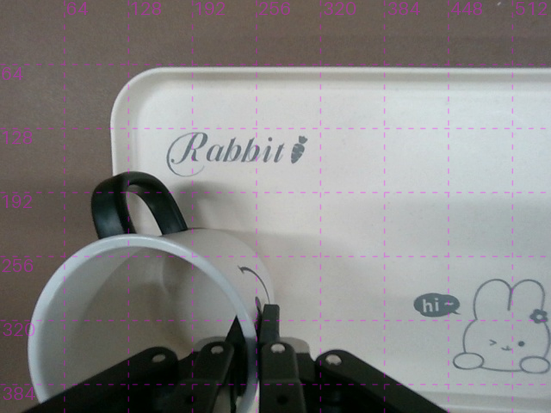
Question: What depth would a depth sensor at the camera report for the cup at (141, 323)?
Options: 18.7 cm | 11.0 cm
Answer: 18.7 cm

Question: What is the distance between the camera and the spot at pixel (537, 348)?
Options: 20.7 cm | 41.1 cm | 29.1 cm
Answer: 20.7 cm

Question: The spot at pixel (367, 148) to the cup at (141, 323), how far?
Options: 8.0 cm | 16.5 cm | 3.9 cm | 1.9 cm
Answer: 16.5 cm

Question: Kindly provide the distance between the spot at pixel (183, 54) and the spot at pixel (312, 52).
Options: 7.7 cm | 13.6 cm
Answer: 7.7 cm

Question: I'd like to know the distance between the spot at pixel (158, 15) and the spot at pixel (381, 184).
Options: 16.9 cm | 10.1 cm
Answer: 16.9 cm

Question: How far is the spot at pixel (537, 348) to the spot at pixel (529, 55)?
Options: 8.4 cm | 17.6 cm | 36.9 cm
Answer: 17.6 cm

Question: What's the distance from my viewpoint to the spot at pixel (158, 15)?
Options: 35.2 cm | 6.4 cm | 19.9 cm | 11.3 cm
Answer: 19.9 cm

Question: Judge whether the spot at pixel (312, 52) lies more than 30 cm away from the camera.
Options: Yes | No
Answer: No

